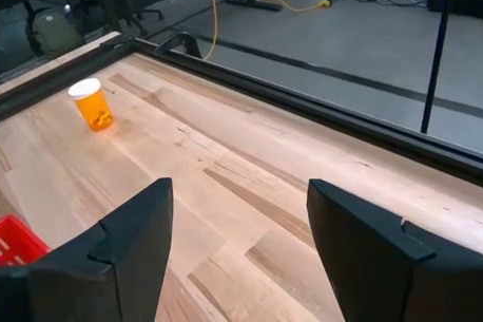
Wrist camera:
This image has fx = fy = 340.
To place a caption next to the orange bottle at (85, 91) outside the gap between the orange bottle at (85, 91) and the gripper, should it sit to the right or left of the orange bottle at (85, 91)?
Left
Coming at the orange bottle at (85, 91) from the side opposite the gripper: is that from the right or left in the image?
Left
